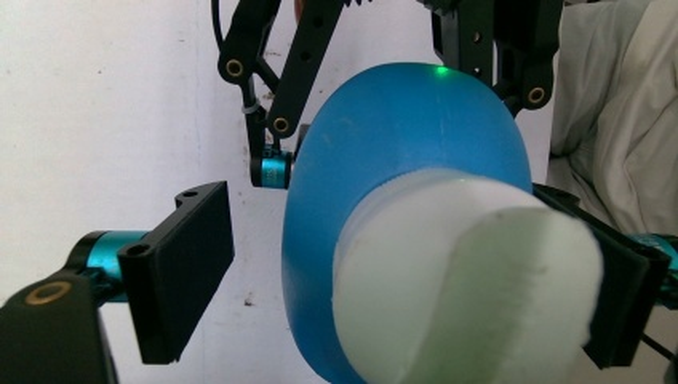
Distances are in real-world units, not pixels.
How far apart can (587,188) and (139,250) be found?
51.3cm

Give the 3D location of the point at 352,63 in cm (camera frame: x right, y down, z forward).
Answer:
(1.1, -10.7, 28.7)

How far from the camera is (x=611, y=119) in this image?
15.63 inches

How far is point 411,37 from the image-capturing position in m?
0.286

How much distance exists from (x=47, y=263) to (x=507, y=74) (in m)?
0.372

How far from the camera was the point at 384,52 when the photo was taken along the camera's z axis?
286 mm

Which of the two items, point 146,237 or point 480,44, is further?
point 480,44

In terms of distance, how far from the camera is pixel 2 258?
0.296 m

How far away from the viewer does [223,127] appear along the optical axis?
289 mm

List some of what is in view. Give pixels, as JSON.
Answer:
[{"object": "white cap", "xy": [467, 280]}]

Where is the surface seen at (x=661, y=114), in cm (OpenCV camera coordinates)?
(34.9, -8.4, 37.4)

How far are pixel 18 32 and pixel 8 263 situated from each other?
0.191 m

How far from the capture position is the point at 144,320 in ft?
0.217

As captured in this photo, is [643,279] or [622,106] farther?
[622,106]

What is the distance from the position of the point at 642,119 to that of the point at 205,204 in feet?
1.569

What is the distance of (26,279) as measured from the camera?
299 millimetres

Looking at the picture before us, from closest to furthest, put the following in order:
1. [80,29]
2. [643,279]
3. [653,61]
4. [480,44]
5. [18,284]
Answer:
[643,279] → [480,44] → [80,29] → [18,284] → [653,61]

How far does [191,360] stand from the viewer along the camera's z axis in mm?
311
